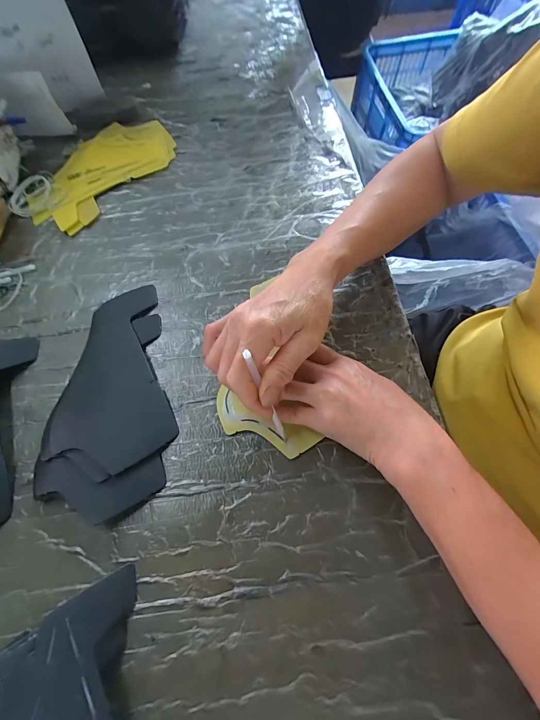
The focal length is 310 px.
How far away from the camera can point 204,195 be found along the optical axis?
1.350ft

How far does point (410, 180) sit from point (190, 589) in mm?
398

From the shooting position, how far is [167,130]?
45.5 centimetres

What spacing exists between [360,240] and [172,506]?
27.9 cm

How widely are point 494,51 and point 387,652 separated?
108.3 cm

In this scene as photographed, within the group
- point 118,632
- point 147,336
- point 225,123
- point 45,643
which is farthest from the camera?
point 225,123

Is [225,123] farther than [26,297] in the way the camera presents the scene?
Yes

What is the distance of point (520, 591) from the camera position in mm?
177

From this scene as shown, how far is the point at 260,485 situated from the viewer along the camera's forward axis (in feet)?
0.898

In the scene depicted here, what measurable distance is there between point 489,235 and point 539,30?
428 mm

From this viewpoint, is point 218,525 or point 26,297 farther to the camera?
point 26,297

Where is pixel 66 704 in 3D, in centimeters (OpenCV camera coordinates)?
(-12.9, 21.8, 19.8)

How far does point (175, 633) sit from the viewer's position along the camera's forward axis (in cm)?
23.4

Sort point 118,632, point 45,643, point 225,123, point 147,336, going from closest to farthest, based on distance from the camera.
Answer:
point 45,643 → point 118,632 → point 147,336 → point 225,123

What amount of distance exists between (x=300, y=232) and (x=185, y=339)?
18.9cm

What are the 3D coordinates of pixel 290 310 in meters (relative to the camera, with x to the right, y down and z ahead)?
(0.015, -0.035, 0.225)

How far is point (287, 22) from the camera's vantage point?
55.5 centimetres

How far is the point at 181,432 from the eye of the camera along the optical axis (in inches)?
11.66

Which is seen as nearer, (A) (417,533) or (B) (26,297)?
(A) (417,533)

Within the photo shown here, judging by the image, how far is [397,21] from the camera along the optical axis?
1.821m

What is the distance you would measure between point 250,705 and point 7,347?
0.379 meters

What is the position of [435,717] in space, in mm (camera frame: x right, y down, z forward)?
(110, 238, 208)

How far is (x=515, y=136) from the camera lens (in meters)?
0.230
